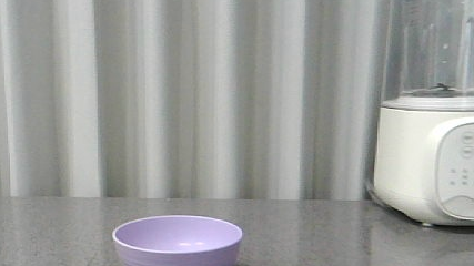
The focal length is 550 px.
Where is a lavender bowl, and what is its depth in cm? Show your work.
Position in the image: (174, 261)
Edge pixels: (117, 251), (238, 251)
Size in pixels = 238 − 117 = 121 px
Real size ≈ 11.6 cm
Distance from the camera = focal length × real size / size in pixels = 550 × 11.6 / 121 = 52.7 cm
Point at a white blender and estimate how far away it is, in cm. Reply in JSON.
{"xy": [451, 166], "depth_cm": 72.3}
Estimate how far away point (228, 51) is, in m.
0.925
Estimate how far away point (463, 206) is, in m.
0.734
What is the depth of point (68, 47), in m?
0.970
